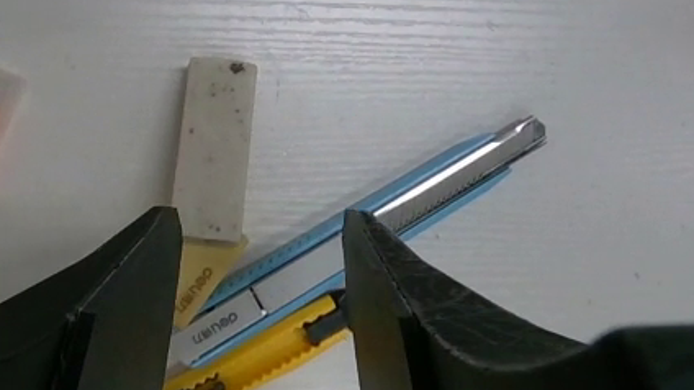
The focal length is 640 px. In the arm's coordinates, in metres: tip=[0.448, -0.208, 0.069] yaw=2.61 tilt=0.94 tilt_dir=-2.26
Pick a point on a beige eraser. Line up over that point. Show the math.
Beige eraser: at (220, 86)
Spot straight below the gripper: (241, 213)
Gap right in the picture ≈ -0.005 m
Gap up in the picture ≈ 0.036 m
Picture right, in the arm's axes = (cos(yaw), sin(yaw)) = (cos(2.61), sin(2.61)) = (-0.862, 0.507)
Picture up, in the arm's axes = (-sin(yaw), cos(yaw)) = (-0.507, -0.862)
Move = gap right × picture right + gap up × picture up = -0.005 × (-0.862, 0.507) + 0.036 × (-0.507, -0.862) = (-0.014, -0.034) m
Target = tip + move = (0.448, -0.208) + (-0.014, -0.034) = (0.434, -0.242) m
Length of the move = √((-0.014)² + (-0.034)²) = 0.037 m
Lined up already (within 0.02 m)? 0.037 ≥ 0.02, so no
